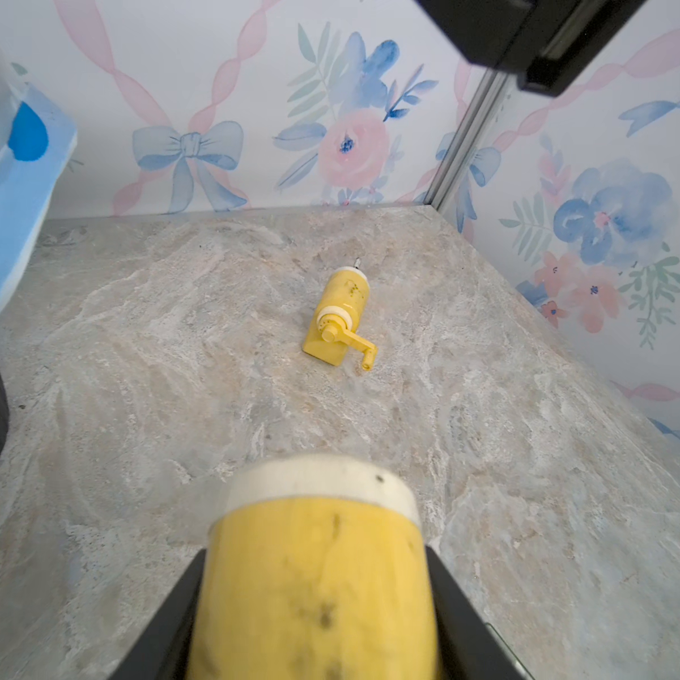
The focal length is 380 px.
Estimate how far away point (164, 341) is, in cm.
38.8
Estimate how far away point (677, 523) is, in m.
0.43
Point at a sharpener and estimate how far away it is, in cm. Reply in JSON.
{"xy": [311, 588], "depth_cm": 6.2}
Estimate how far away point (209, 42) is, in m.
0.43
